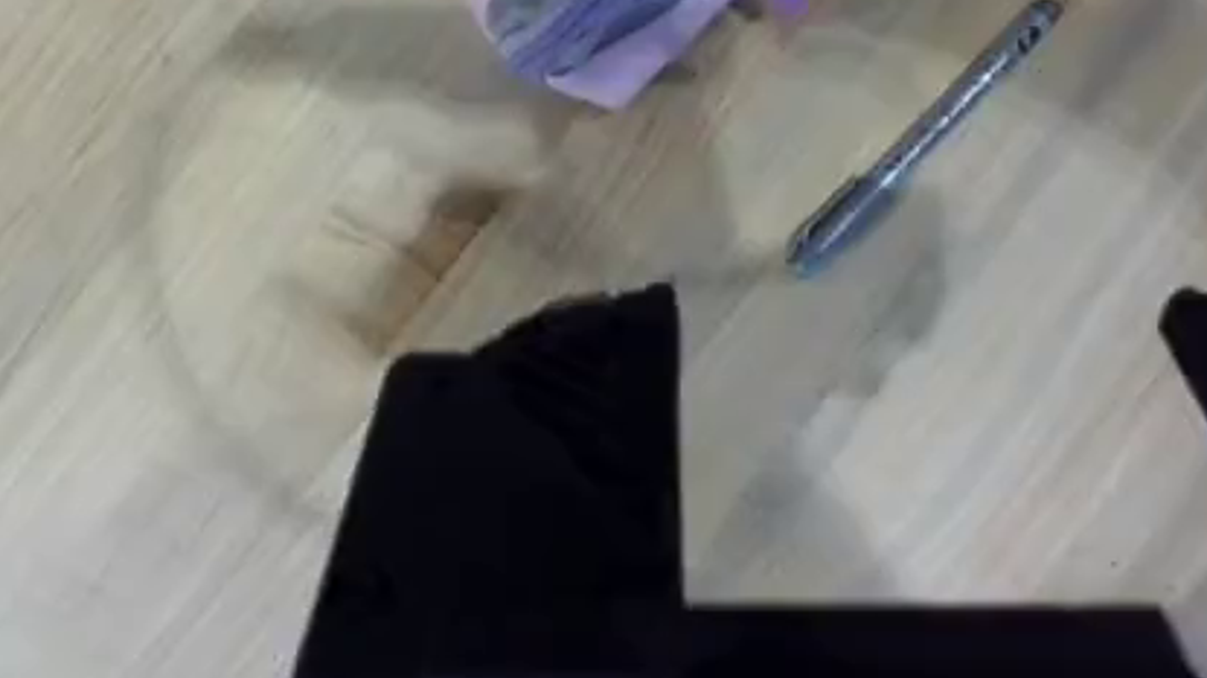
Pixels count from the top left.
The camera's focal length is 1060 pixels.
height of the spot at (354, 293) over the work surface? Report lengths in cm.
Approx. 0.0 cm
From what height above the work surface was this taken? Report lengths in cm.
Approx. 38.3 cm
